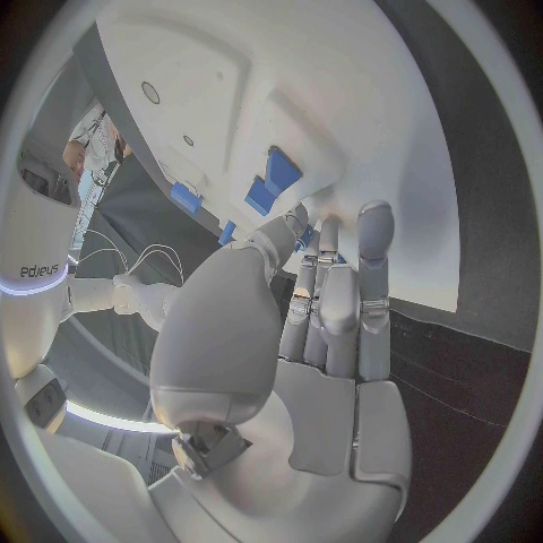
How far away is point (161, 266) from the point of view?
92.4 centimetres

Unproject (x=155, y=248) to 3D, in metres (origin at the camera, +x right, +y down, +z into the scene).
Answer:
(-0.837, -0.135, 0.890)

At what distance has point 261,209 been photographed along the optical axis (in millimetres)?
119

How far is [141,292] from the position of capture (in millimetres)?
370

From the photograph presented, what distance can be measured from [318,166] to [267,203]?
0.052 meters

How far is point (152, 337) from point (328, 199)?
1.184m

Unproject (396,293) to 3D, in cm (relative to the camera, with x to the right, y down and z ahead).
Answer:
(14.6, 2.0, 14.8)

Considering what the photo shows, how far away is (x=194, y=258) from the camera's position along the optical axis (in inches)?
39.79

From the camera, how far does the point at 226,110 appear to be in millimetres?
69

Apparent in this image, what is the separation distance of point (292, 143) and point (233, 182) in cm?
9.9

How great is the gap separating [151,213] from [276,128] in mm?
1240

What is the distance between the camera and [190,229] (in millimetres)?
1001

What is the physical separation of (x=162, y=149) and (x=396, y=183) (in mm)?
255

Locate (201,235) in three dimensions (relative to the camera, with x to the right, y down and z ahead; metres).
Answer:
(-0.525, -0.211, 1.033)

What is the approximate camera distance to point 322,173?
0.251ft

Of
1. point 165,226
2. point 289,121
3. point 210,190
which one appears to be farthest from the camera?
point 165,226

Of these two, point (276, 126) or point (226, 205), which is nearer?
point (276, 126)

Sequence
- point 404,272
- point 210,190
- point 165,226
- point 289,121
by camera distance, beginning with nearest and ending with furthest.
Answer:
1. point 289,121
2. point 404,272
3. point 210,190
4. point 165,226

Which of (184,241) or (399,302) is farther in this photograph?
(184,241)

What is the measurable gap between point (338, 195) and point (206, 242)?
1099 mm

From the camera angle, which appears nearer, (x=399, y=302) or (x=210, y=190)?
(x=399, y=302)

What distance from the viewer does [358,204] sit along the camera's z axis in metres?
0.090

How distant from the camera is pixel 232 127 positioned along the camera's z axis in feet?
0.274
